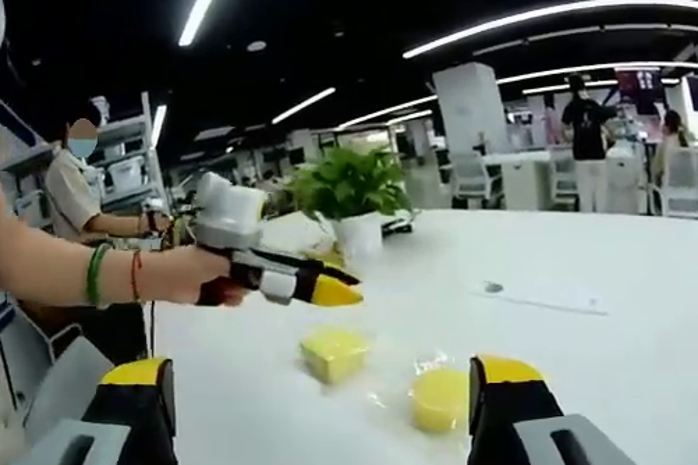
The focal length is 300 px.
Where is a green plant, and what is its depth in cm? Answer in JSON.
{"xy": [351, 183], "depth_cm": 79.8}
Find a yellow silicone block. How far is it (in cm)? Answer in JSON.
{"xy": [440, 387], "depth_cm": 27.2}
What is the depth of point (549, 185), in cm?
240.2
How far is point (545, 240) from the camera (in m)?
0.622
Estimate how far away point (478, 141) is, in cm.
456.9
